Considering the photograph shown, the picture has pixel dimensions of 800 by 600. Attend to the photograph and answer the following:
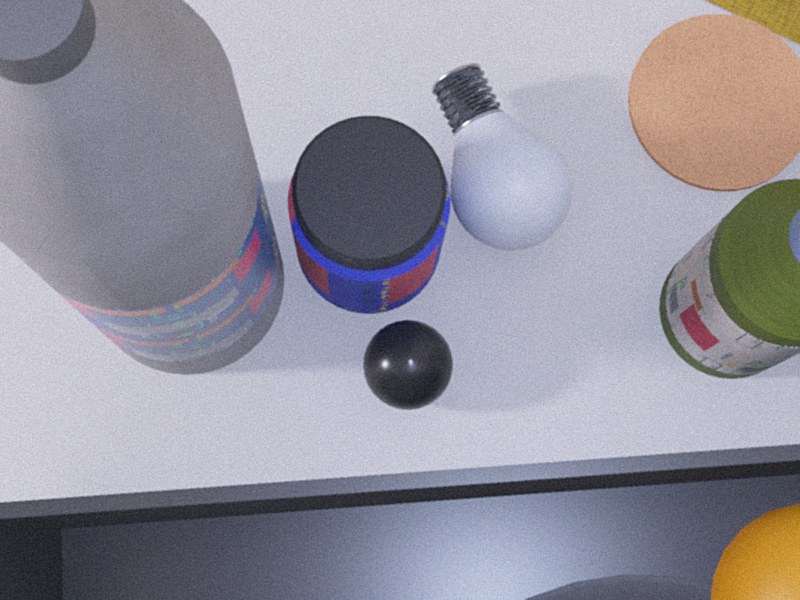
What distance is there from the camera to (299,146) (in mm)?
632

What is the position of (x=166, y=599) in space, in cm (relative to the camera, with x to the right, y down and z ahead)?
(-10.2, 13.1, 58.7)

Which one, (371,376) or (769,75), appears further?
(769,75)

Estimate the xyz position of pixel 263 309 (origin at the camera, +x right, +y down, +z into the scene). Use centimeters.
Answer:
(-5.8, 0.4, 57.0)

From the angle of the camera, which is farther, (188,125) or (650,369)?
(650,369)

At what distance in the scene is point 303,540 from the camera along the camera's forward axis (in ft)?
1.946

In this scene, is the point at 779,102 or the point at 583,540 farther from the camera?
the point at 779,102

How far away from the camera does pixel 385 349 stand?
577mm

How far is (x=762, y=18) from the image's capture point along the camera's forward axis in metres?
1.378

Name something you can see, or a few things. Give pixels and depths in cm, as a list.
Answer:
- jar (368, 213): 52.6 cm
- ball (408, 364): 57.3 cm

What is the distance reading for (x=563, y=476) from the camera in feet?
1.591

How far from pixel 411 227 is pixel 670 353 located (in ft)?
0.524

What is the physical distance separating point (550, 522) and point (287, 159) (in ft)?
0.677

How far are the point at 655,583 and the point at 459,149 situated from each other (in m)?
0.204

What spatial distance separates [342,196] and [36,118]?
200 millimetres

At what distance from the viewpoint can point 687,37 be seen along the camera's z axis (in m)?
0.643

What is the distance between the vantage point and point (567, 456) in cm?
60.6

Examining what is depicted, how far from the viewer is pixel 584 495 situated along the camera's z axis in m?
0.600
